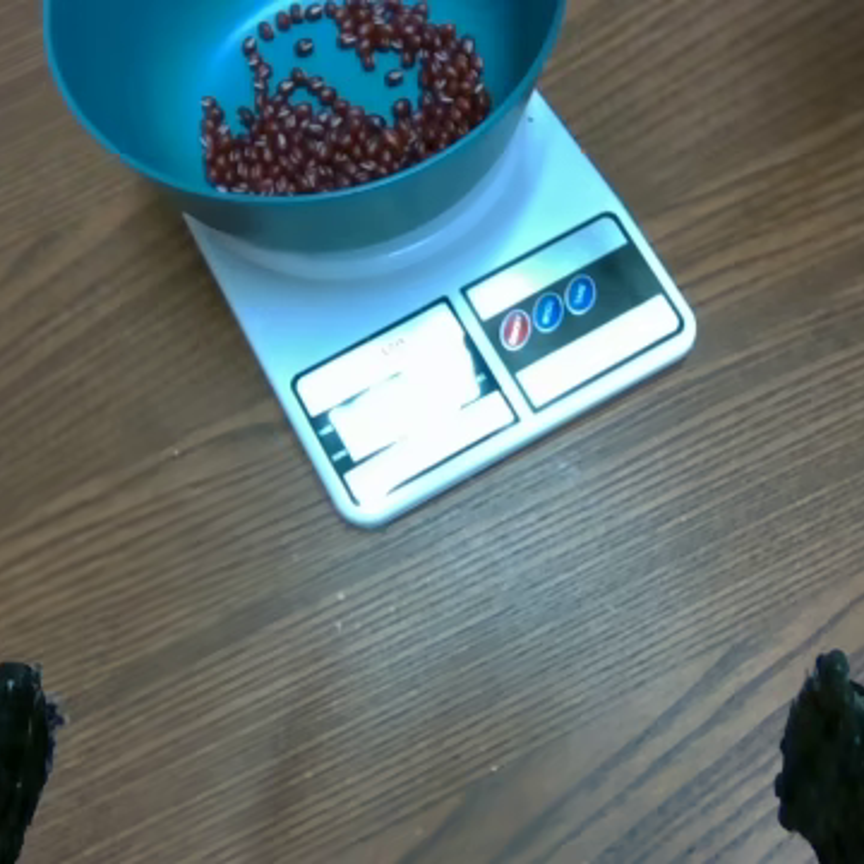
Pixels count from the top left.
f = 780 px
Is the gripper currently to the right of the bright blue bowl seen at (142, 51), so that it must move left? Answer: yep
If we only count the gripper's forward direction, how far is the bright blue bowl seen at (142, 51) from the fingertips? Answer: 9.7 in
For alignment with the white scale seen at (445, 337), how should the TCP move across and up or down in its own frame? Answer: right: 0.2 in, down: 1.0 in
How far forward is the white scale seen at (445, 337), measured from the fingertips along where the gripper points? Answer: 8.2 in
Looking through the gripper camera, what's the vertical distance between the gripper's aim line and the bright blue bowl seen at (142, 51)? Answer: up: 2.9 in
